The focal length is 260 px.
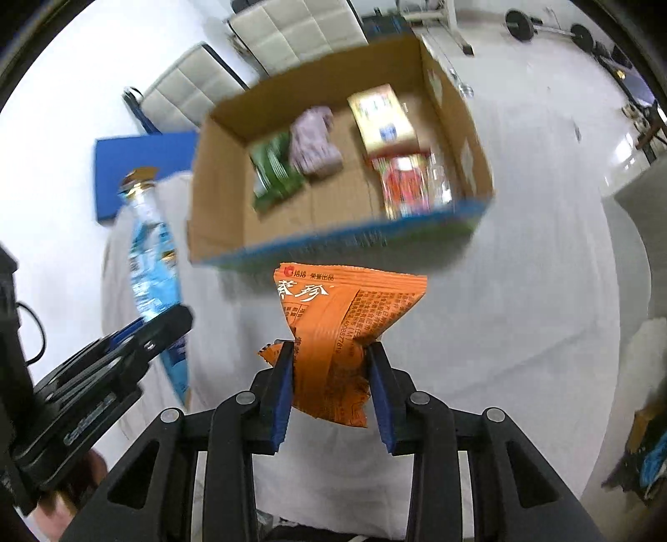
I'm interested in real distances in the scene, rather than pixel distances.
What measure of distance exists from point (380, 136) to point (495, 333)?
0.26 meters

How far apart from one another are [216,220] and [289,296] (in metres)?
0.25

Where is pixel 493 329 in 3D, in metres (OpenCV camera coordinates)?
(0.176, 0.050, 0.236)

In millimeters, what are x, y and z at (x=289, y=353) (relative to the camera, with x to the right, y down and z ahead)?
(-17, 29, 105)

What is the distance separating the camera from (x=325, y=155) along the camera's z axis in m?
0.31

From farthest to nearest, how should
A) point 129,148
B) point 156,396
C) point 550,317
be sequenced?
1. point 129,148
2. point 156,396
3. point 550,317

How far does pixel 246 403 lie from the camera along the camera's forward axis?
0.232 ft

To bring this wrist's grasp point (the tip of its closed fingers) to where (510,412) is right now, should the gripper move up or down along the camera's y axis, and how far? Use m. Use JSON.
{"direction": "down", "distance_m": 0.111}

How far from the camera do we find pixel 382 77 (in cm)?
29.1

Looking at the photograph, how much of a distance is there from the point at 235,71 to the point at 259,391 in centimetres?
101.9

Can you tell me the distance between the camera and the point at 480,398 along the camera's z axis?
0.23 metres

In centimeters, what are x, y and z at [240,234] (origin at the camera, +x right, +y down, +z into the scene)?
(-13.4, -7.2, 35.9)

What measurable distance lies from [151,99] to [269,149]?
2.675ft

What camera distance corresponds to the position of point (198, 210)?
288 millimetres

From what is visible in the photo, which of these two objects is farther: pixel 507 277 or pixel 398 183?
pixel 398 183

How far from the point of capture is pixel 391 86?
300 mm

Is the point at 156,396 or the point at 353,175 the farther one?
the point at 156,396

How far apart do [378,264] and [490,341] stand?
15.6 centimetres

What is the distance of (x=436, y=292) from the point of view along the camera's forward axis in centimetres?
26.6

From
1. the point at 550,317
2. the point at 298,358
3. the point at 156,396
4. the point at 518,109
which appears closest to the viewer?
the point at 298,358

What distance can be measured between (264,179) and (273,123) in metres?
0.13

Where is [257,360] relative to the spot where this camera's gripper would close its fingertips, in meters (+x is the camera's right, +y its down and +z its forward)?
(-0.103, 0.070, 0.206)

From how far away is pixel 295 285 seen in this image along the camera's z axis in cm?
12.7

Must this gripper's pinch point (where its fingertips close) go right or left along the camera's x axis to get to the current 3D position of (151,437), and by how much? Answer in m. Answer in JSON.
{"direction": "left", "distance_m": 0.053}

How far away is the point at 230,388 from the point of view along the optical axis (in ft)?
1.13

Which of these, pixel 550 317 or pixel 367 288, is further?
pixel 550 317

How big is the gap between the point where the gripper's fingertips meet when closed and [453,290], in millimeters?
187
